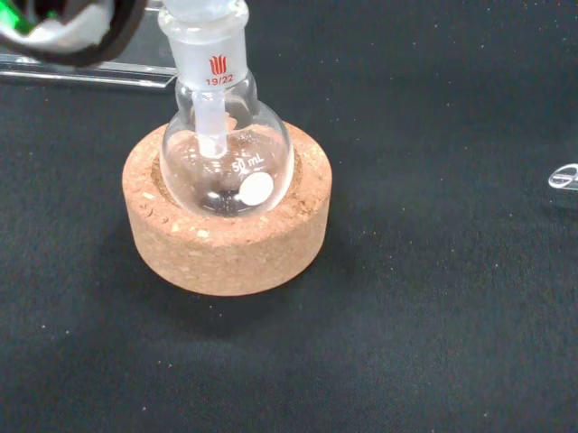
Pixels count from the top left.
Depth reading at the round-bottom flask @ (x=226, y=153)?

The round-bottom flask @ (x=226, y=153) has a depth from the camera of 0.187 m.

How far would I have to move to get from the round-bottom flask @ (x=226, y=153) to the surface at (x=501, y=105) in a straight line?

The real-world distance between the round-bottom flask @ (x=226, y=153) and the surface at (x=501, y=105) is approximately 0.188 m.

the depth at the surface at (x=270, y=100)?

The surface at (x=270, y=100) lies at roughly 0.300 m from the camera.

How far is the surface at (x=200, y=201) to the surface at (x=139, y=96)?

A string stretched from the surface at (x=200, y=201) to the surface at (x=139, y=96) would measure 0.128 m.

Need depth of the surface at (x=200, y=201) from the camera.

In this image, the depth of the surface at (x=200, y=201) is roughly 0.192 m.

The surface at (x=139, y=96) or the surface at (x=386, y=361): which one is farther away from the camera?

Comparing how far the surface at (x=139, y=96) and the surface at (x=386, y=361) are from the camera, the farther is the surface at (x=139, y=96).

